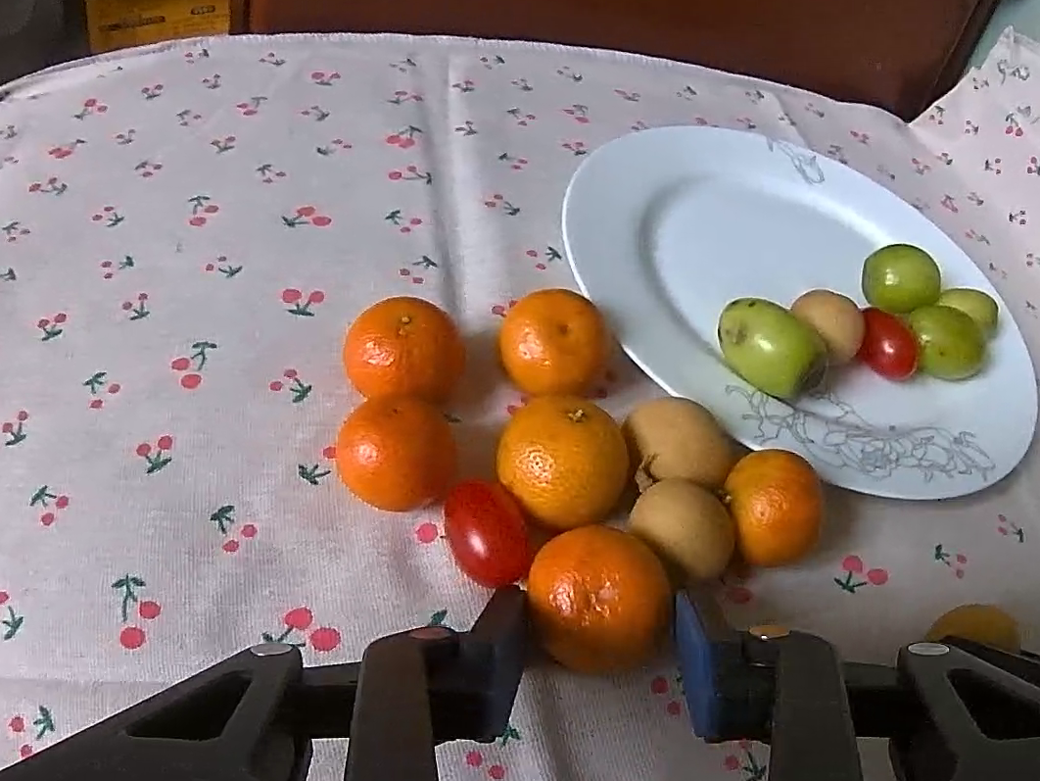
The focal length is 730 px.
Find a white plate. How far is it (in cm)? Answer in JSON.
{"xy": [679, 223], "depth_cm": 27.9}
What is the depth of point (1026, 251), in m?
0.367
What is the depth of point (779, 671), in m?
0.092
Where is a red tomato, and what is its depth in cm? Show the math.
Position in the image: (483, 519)
Opposite edges: (449, 545), (523, 519)
Size in the image = √((523 − 449)² + (545 − 519)²) = 78 px
Physical size ≈ 1.8 cm
Depth = focal length × physical size / size in the image = 730 × 1.8 / 78 = 16.8 cm
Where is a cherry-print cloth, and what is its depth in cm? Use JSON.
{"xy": [85, 405], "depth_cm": 16.8}
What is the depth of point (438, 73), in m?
0.319
